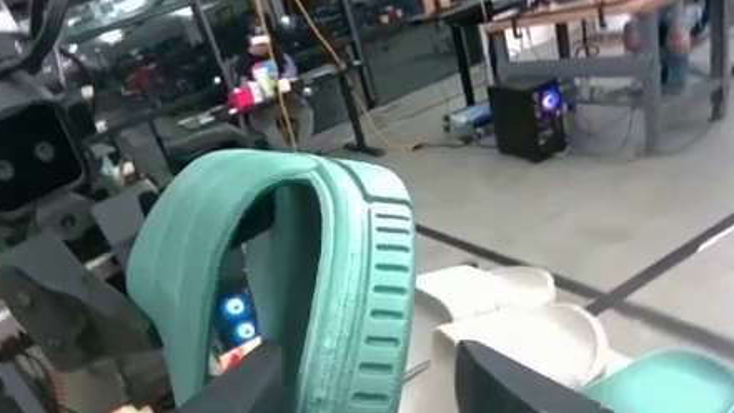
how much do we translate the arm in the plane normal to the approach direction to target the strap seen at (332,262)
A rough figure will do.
left by 10 millimeters, up by 20 millimeters
